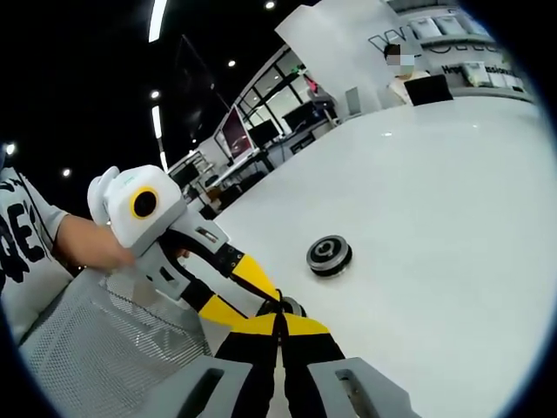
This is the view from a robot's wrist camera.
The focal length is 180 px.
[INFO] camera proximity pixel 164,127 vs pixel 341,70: pixel 341,70
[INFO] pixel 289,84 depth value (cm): 294
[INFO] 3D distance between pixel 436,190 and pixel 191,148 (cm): 539
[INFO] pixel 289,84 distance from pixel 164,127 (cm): 266
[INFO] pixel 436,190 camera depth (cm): 16
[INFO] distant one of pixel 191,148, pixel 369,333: pixel 191,148
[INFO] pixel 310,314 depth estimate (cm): 14
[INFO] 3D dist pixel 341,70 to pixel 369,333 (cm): 260
